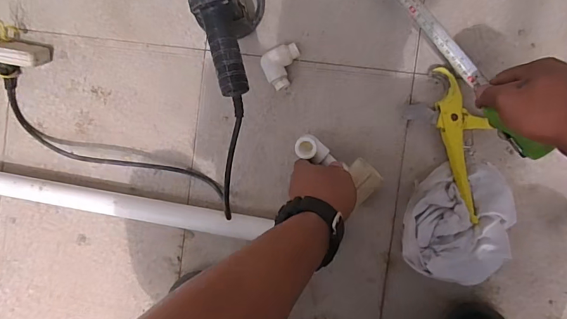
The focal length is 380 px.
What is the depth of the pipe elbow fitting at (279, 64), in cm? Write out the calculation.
Endpoints: (279, 44), (279, 90)
Actual span ≈ 6.3 cm
Span in the image = 90 - 44 = 46 px
Distance = focal length × actual span / span in the image = 380 × 6.3 / 46 = 52.0 cm
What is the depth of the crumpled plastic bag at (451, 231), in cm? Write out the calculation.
Endpoints: (447, 162), (447, 281)
Actual span ≈ 15.6 cm
Span in the image = 281 - 162 = 119 px
Distance = focal length × actual span / span in the image = 380 × 15.6 / 119 = 49.8 cm
